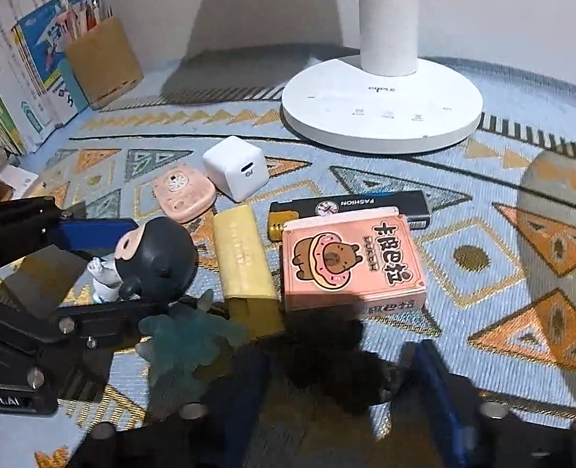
spatial distance the lighter at pixel (351, 206) to the point at (383, 348): 7.1cm
larger camera distance the lighter at pixel (351, 206) or the point at (464, 12): the point at (464, 12)
the point at (365, 56) depth (from camera): 24.0cm
distance camera to the point at (383, 348): 12.0cm
estimated depth of the point at (476, 55): 24.5cm
